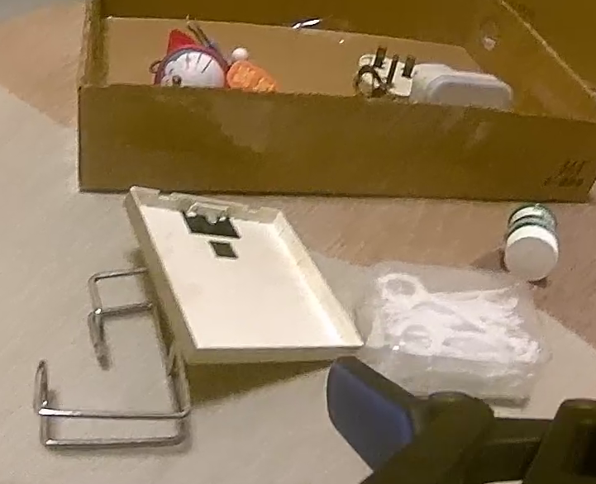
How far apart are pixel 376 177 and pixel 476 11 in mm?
266

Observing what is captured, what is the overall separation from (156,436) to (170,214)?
10.0 cm

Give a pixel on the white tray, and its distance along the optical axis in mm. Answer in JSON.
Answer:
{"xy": [237, 288], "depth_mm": 254}

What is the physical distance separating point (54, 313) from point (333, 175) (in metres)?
0.160

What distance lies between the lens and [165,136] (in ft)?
0.936

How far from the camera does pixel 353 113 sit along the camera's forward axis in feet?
0.980

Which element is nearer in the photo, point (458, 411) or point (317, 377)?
point (458, 411)

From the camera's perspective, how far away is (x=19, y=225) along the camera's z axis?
27.4 centimetres

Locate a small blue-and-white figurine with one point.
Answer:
(188, 71)

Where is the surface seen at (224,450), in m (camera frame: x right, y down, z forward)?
(-0.025, 0.078, 0.222)

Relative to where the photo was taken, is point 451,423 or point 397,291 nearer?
point 451,423

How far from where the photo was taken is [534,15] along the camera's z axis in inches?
21.15

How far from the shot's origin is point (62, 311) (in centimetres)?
24.6

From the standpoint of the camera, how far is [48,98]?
351mm

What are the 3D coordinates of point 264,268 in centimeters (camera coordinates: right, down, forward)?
(-1.5, 1.2, 27.8)

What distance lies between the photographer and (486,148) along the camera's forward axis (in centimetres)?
33.8

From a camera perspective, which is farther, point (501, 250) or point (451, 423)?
point (501, 250)

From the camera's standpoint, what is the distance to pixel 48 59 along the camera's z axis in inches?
15.02

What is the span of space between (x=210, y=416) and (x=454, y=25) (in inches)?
16.53

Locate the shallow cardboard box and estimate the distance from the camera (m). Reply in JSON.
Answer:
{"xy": [336, 152], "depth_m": 0.315}
